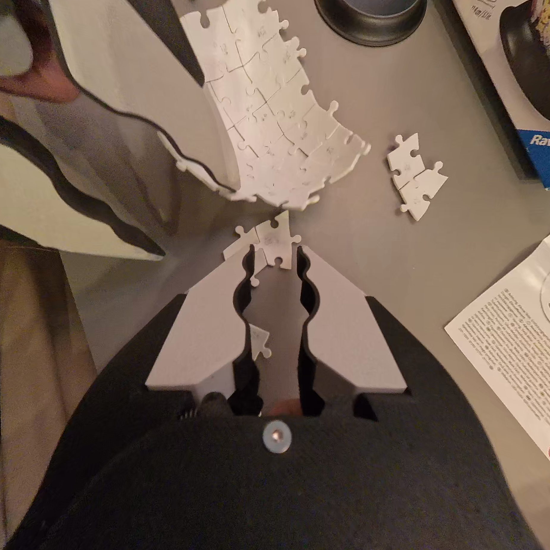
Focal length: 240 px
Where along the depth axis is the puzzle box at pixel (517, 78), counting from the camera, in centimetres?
16.1 centimetres
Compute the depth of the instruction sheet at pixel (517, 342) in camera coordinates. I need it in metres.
0.169 metres
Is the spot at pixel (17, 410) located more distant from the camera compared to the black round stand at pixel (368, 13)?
no
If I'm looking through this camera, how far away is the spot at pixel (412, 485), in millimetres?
44 millimetres
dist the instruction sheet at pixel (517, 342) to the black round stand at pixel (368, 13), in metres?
0.259 metres
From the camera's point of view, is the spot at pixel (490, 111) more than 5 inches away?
yes
